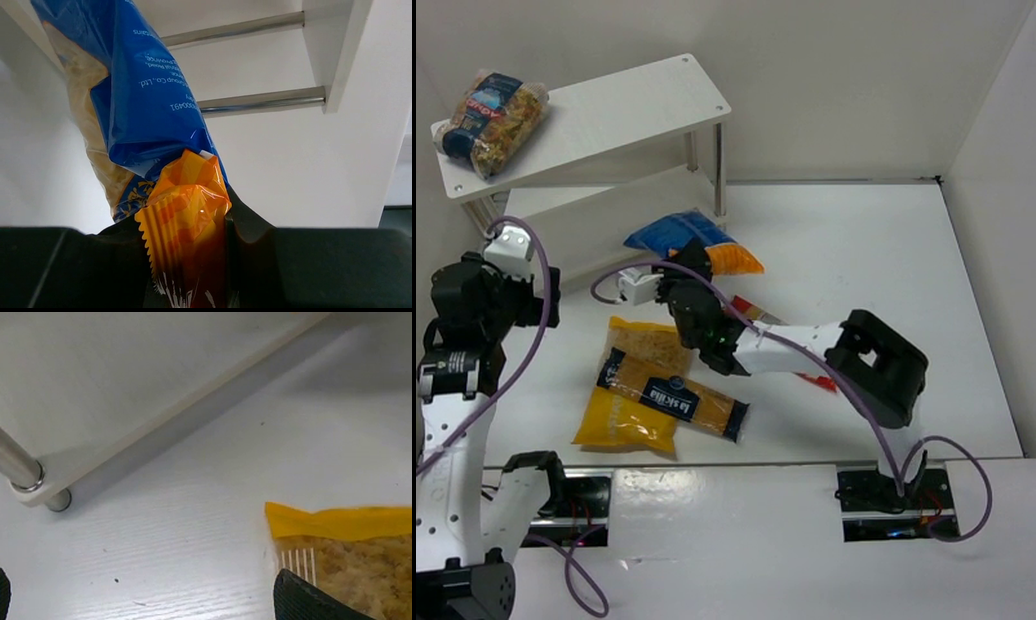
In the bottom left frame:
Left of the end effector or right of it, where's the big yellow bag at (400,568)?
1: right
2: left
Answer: 1
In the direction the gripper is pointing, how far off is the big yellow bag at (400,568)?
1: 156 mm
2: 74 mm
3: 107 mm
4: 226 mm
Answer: 3
